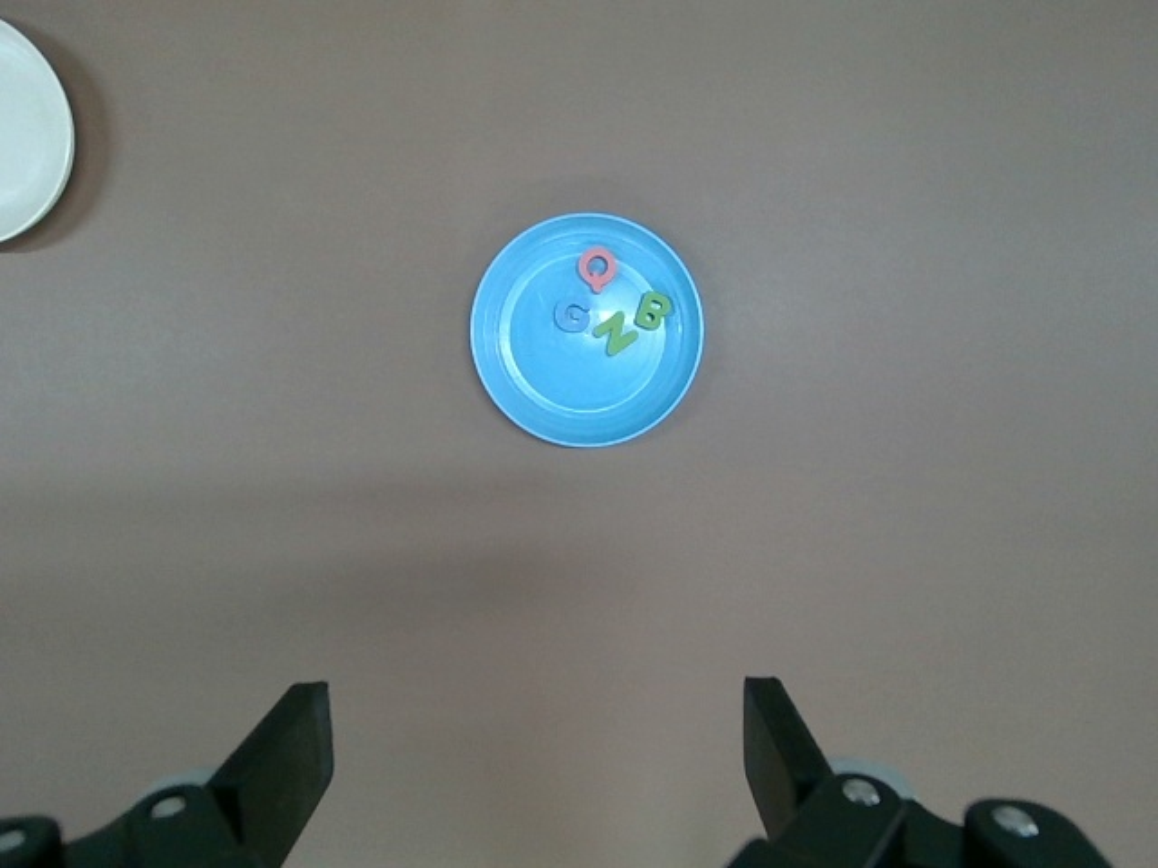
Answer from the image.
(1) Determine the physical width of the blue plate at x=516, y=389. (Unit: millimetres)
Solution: Around 200 millimetres across.
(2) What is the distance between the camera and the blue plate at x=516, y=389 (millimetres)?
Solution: Its depth is about 612 millimetres.
